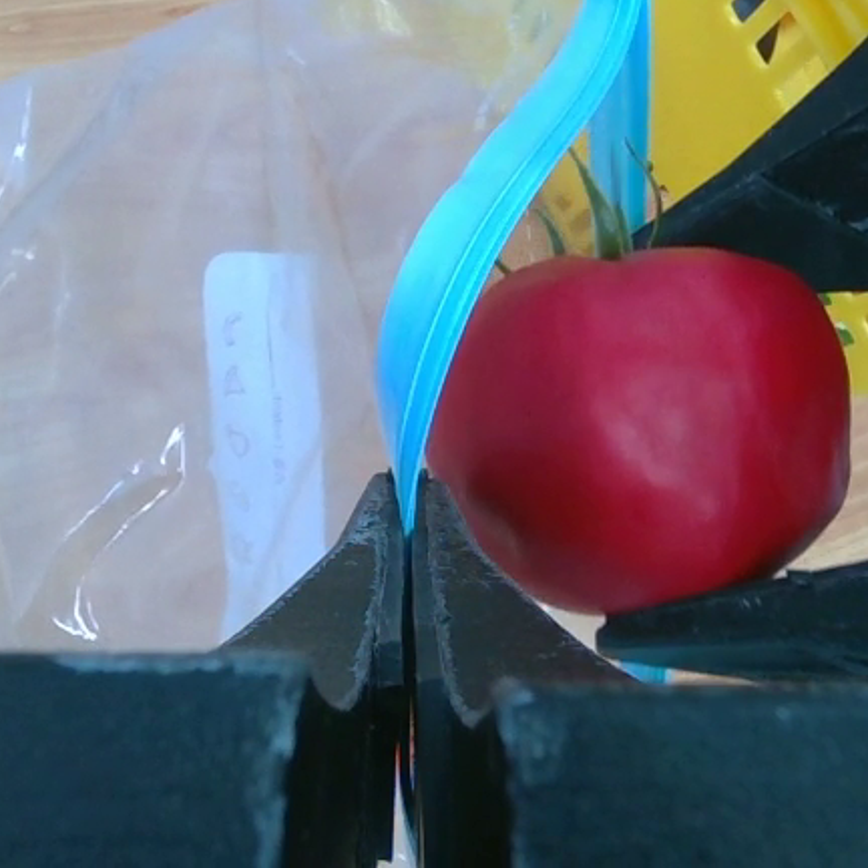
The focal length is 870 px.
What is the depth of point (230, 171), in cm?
38.2
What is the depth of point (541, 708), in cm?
3.4
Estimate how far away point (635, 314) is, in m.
0.134
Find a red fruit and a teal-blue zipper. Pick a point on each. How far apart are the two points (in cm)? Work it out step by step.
Red fruit: pixel (641, 457), depth: about 12.9 cm
Teal-blue zipper: pixel (599, 49), depth: about 13.5 cm
Difference across the image: about 6.3 cm
Depth difference = 13.5 - 12.9 = 0.6 cm
Total distance = sqrt(difference across the image^2 + depth difference^2) = sqrt(6.3^2 + 0.6^2) = 6.3 cm
